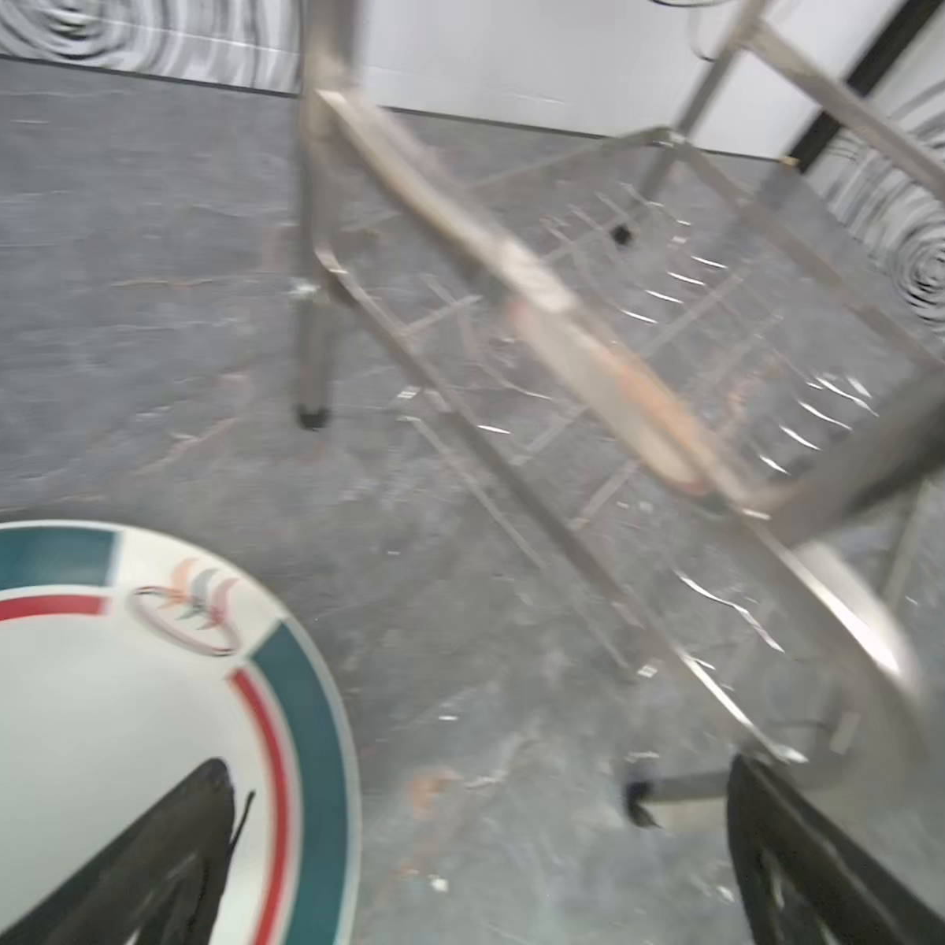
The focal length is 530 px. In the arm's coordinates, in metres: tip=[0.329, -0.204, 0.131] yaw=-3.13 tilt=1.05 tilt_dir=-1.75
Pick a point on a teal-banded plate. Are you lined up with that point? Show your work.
Teal-banded plate: pixel (45, 743)
Where the gripper would land if lowered straight down: (370, 812)
Error right in the image ≈ -0.110 m
Error up in the image ≈ 0.018 m
Image right, in the arm's axes = (cos(yaw), sin(yaw)) = (cos(-3.13), sin(-3.13)) = (-1.000, -0.012)
Image up, in the arm's axes = (-sin(yaw), cos(yaw)) = (0.012, -1.000)
Move = error right × image right + error up × image up = -0.110 × (-1.000, -0.012) + 0.018 × (0.012, -1.000) = (0.110, -0.017) m
New position = tip + move = (0.329, -0.204) + (0.110, -0.017) = (0.439, -0.221) m
Distance to move = √(0.110² + (-0.017)²) = 0.111 m
Lined up (within 0.02 m)? 0.111 ≥ 0.02, so no
